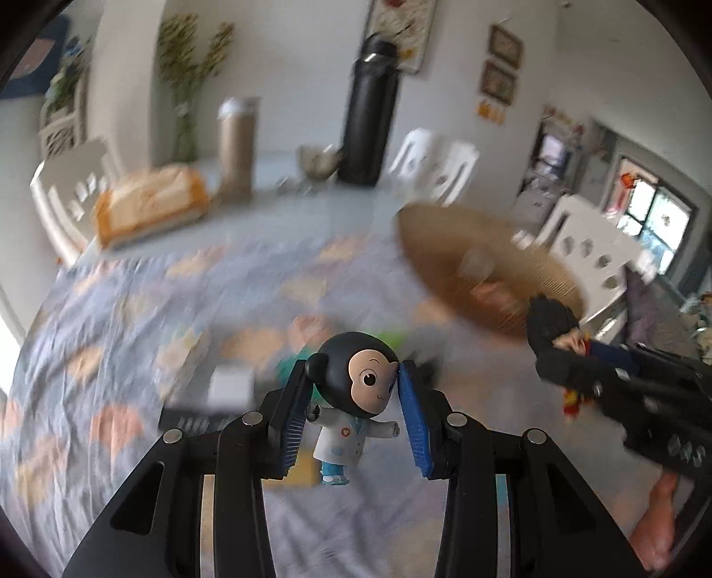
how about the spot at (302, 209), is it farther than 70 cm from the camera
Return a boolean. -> False
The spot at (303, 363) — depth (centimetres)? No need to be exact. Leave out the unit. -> 11
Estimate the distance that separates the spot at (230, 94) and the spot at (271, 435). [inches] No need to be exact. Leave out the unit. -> 40
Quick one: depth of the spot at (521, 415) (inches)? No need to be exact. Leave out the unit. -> 8
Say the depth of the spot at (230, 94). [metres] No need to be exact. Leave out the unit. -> 0.67
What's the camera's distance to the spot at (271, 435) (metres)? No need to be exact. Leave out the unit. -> 0.07
